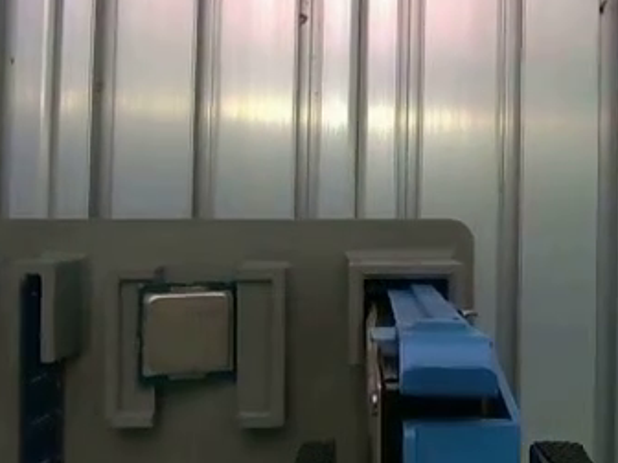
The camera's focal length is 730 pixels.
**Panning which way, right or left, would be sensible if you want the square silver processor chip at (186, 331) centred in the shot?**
left

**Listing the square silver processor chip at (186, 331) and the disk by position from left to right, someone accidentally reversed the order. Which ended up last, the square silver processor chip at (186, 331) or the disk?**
the square silver processor chip

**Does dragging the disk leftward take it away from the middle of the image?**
no

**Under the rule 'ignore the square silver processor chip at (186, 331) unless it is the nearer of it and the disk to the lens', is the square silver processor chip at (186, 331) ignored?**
yes

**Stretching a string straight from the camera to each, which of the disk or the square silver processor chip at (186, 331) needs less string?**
the disk

